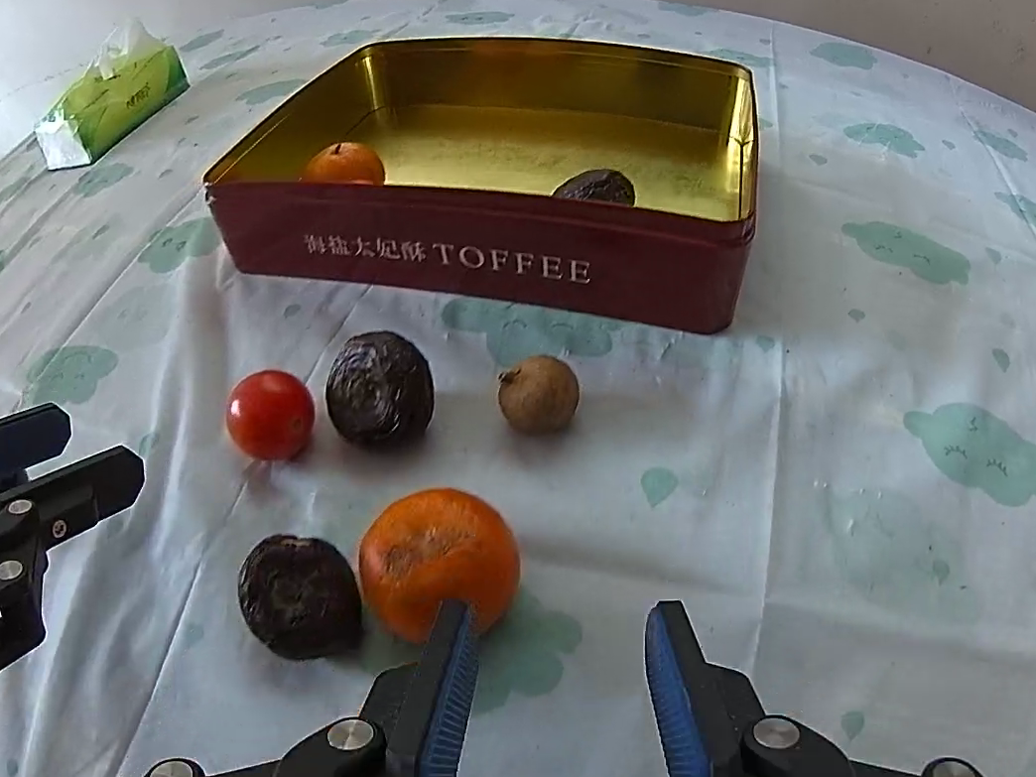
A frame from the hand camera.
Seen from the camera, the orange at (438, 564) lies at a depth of 144 mm.
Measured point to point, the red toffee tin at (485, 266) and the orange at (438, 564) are 127 mm apart.
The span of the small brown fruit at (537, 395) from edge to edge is 26 mm.
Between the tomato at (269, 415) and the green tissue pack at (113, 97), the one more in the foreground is the tomato.
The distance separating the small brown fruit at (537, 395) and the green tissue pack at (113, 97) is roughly 510 mm.
